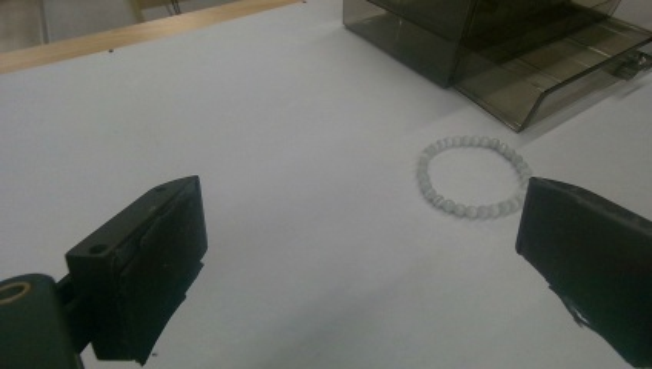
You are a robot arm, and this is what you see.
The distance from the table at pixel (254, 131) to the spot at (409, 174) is 102 mm.
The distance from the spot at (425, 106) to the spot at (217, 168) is 145 mm.
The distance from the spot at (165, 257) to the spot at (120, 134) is 181 mm.
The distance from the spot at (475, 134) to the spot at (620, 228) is 158 mm.
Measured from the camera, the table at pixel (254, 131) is 216 mm away.
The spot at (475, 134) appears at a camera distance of 214 mm.
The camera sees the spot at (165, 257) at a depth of 71 mm.
